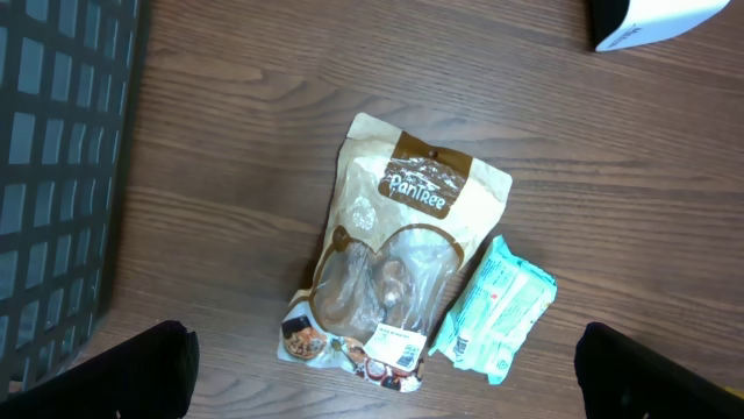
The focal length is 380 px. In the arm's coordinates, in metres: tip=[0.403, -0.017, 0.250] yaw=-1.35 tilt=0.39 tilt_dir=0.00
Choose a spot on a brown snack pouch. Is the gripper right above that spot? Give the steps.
Brown snack pouch: at (420, 196)
Going straight down, the gripper lands at: (348, 228)
Offset right in the picture ≈ 0.064 m
Offset up in the picture ≈ 0.028 m
Picture right, in the arm's axes = (cos(yaw), sin(yaw)) = (cos(-1.35), sin(-1.35)) = (0.219, -0.976)
Picture up, in the arm's axes = (-sin(yaw), cos(yaw)) = (0.976, 0.219)
Move = offset right · picture right + offset up · picture up = 0.064 · (0.219, -0.976) + 0.028 · (0.976, 0.219) = (0.041, -0.056) m
New position = tip + move = (0.403, -0.017) + (0.041, -0.056) = (0.444, -0.073) m
Length of the move = √(0.041² + (-0.056)²) = 0.069 m
Lined up (within 0.02 m)? 0.069 ≥ 0.02, so no
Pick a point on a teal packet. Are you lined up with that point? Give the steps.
Teal packet: at (507, 296)
Going straight down, the gripper lands at: (348, 228)
Offset right in the picture ≈ 0.143 m
Offset up in the picture ≈ -0.061 m
Picture right, in the arm's axes = (cos(yaw), sin(yaw)) = (cos(-1.35), sin(-1.35)) = (0.219, -0.976)
Picture up, in the arm's axes = (-sin(yaw), cos(yaw)) = (0.976, 0.219)
Move = offset right · picture right + offset up · picture up = 0.143 · (0.219, -0.976) + (-0.061) · (0.976, 0.219) = (-0.028, -0.153) m
New position = tip + move = (0.403, -0.017) + (-0.028, -0.153) = (0.375, -0.170) m
Length of the move = √((-0.028)² + (-0.153)²) = 0.156 m
Lined up (within 0.02 m)? 0.156 ≥ 0.02, so no
